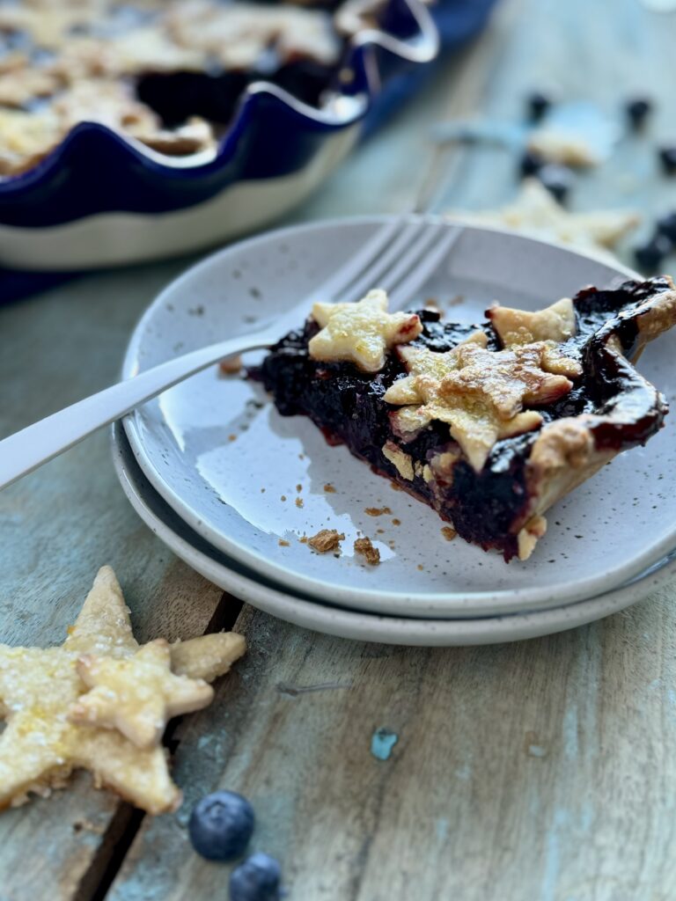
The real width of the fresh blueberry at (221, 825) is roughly 1.5cm.
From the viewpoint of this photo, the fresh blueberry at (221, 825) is 29.3cm away.
